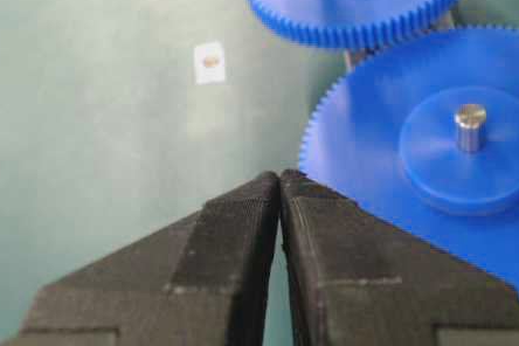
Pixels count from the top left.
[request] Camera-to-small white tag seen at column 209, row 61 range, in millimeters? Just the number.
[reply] 433
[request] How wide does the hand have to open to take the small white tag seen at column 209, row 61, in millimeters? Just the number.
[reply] 18
